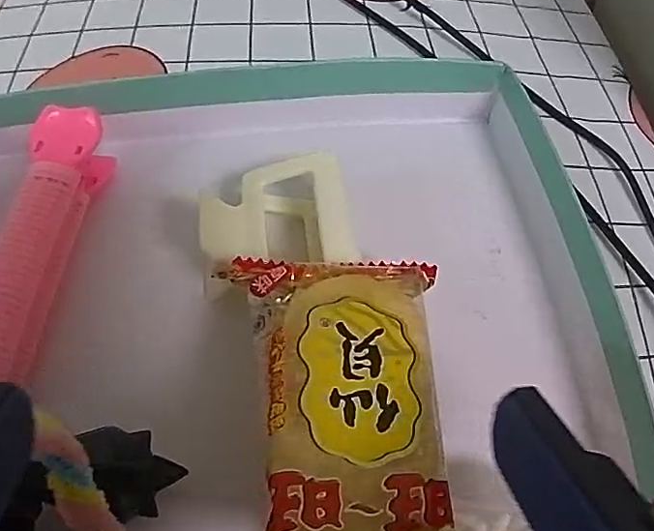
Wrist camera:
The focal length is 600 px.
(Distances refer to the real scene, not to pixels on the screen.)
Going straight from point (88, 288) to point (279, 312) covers 8 cm.
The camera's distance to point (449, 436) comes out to 18 cm.
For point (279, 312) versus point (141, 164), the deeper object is point (141, 164).
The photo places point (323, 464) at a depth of 12 cm.
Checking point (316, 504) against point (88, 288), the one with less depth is point (316, 504).
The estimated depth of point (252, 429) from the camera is 17 cm.
